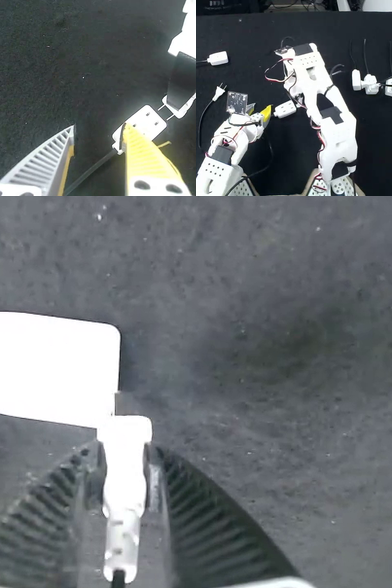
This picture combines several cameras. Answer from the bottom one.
In this image, the depth of the fuzzy black worktop at column 310, row 314 is roughly 13.5 centimeters.
The range from the camera to pixel column 166, row 357 is 14.4 centimeters.
The estimated depth of the small white plug at column 126, row 480 from the camera is 11.7 centimeters.
A straight line from the fuzzy black worktop at column 310, row 314 to the small white plug at column 126, row 480 would be 7.2 centimeters long.
